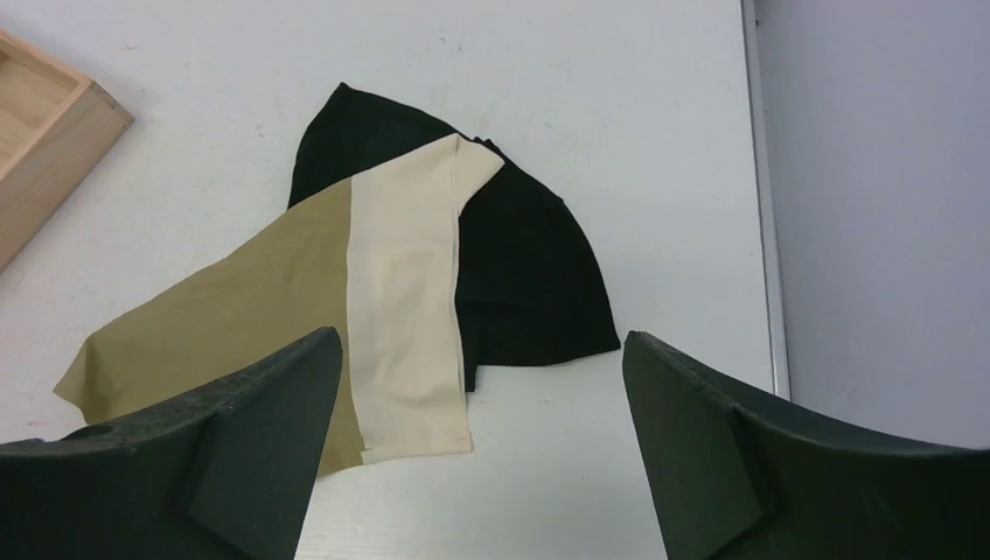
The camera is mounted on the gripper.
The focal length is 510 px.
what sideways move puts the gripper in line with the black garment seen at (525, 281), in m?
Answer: For the black garment seen at (525, 281): 0.028 metres to the right.
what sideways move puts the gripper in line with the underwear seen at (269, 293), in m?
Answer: For the underwear seen at (269, 293): 0.146 metres to the left.
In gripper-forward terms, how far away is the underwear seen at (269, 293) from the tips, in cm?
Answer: 12.9 centimetres in the pointing direction.
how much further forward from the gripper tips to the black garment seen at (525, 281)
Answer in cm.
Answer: 14.7 centimetres or so.
